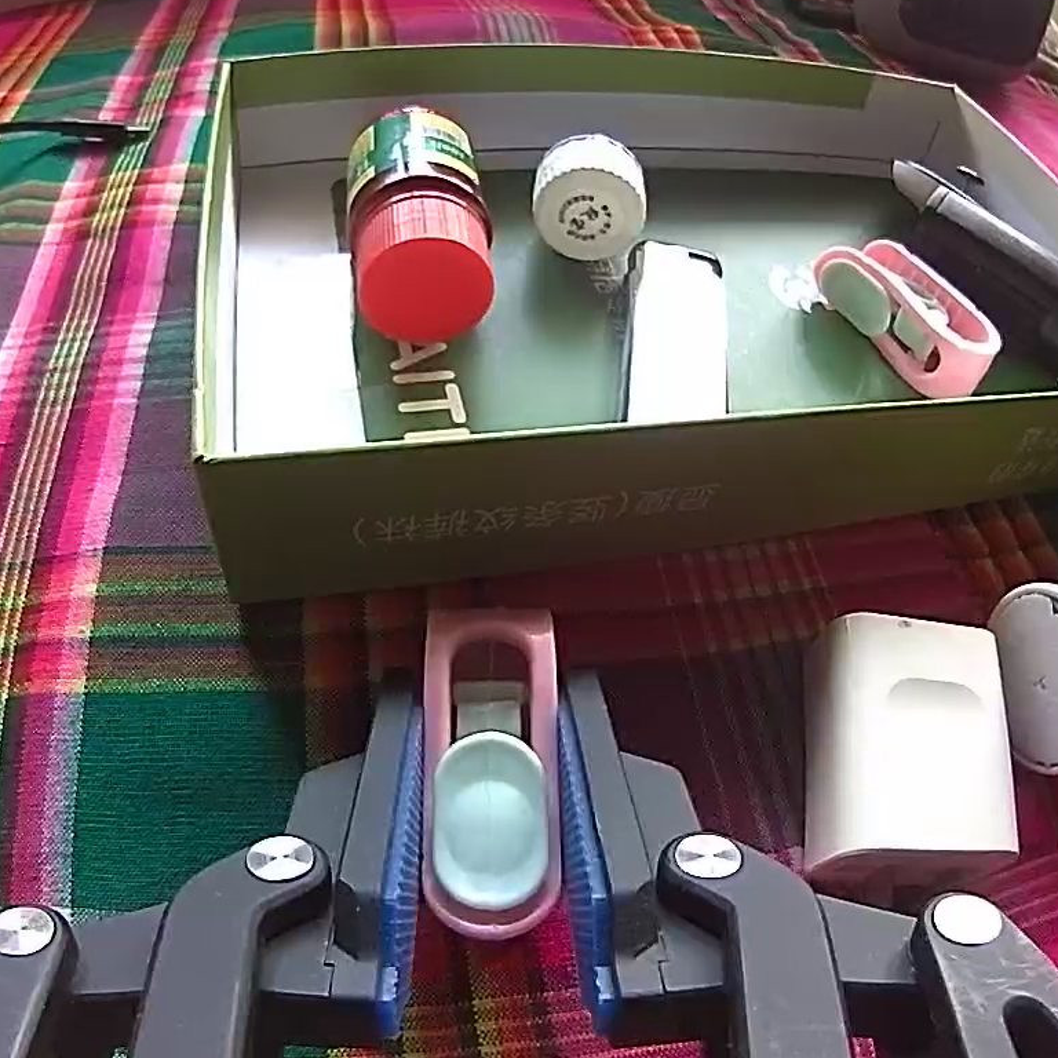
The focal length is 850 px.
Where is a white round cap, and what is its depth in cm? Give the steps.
Pixel: (586, 200)
Edges: (532, 196), (645, 196)
Span in the image = 645 − 532 = 113 px
True span ≈ 2.7 cm
Depth = focal length × true span ÷ span in the image = 850 × 2.7 ÷ 113 = 20.3 cm
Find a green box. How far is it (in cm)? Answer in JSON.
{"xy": [317, 504], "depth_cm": 12.0}
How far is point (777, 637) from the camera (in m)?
0.14
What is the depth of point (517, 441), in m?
0.12
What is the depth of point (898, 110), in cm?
24.5
